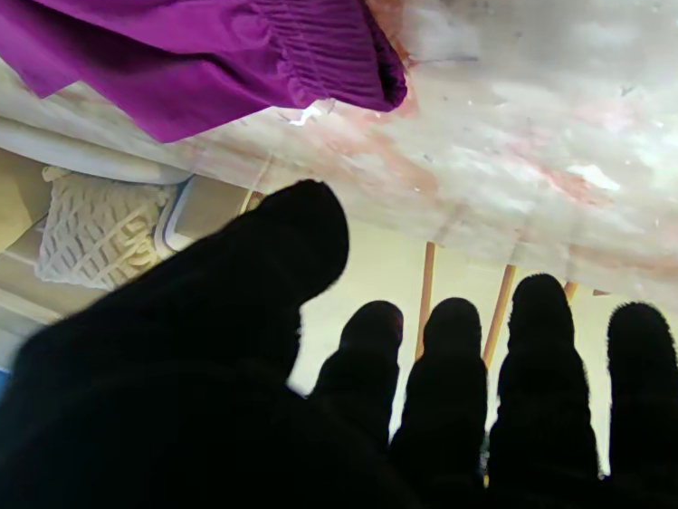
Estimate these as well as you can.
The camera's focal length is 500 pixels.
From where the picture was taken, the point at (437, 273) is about 0.570m away.
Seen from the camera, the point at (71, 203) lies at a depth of 0.790m.
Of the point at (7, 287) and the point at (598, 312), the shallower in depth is the point at (598, 312).
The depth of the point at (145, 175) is 0.705m.
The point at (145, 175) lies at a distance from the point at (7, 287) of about 0.229m.
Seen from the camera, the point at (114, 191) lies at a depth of 0.758m.
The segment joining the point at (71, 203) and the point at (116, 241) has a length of 0.106m.
